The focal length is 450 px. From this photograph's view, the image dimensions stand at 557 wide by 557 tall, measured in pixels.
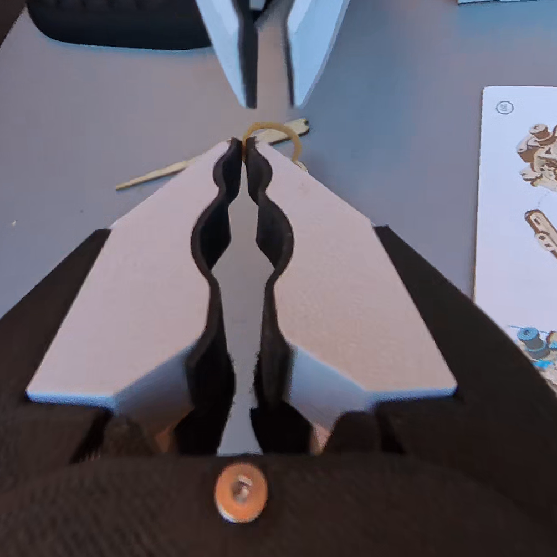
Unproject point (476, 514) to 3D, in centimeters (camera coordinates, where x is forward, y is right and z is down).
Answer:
(5.7, 2.1, 2.4)

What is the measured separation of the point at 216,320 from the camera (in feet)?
0.258

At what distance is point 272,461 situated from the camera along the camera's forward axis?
0.060 meters

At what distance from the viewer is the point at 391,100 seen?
200mm

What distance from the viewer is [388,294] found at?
8.4cm

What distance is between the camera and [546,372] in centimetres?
16.0

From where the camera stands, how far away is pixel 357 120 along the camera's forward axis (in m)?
0.201

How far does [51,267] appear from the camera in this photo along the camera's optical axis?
222 millimetres

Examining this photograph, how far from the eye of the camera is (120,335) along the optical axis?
0.246 feet

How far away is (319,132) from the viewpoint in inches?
8.06
